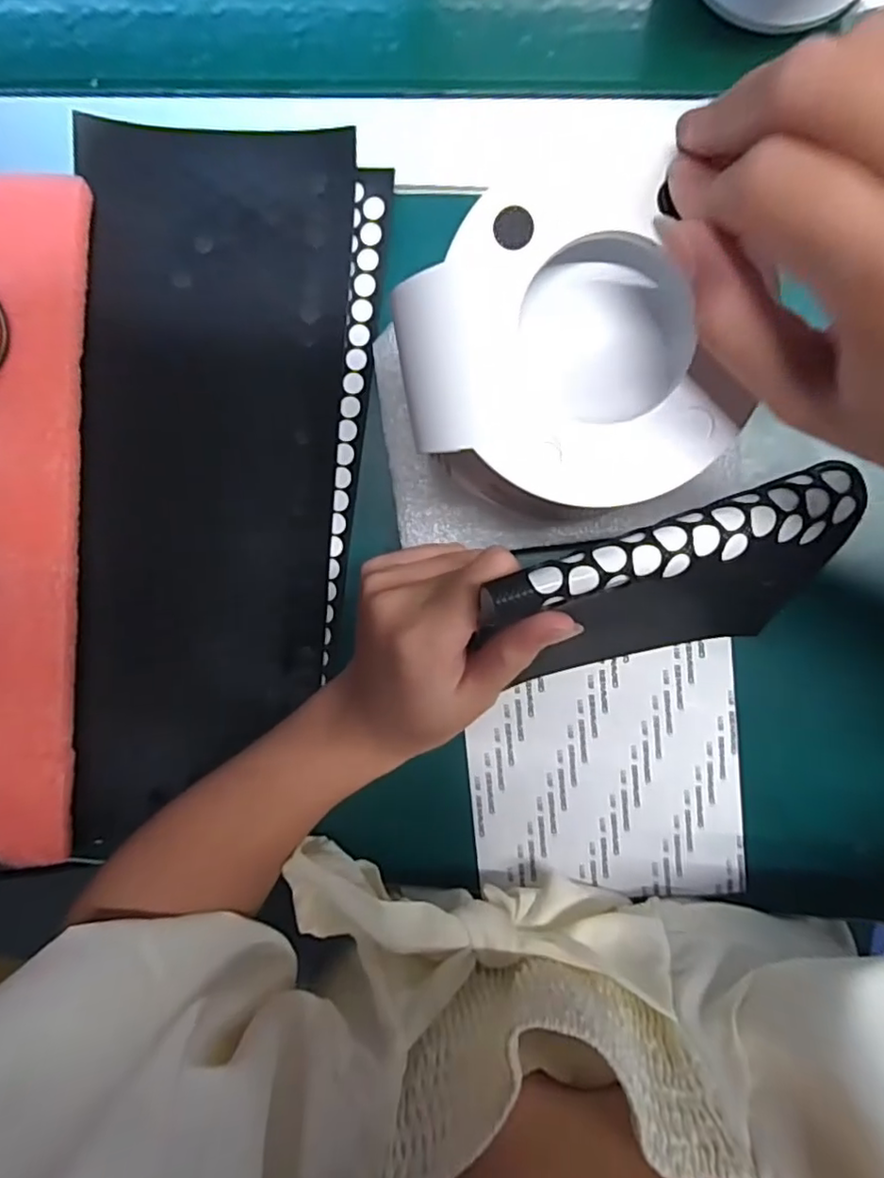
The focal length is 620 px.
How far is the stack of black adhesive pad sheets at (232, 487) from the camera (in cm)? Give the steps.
Endpoints: (103, 117), (103, 858)
Actual size ≈ 37.2 cm
Apparent size = 858 − 117 = 741 px
Depth = focal length × actual size / apparent size = 620 × 37.2 / 741 = 31.1 cm
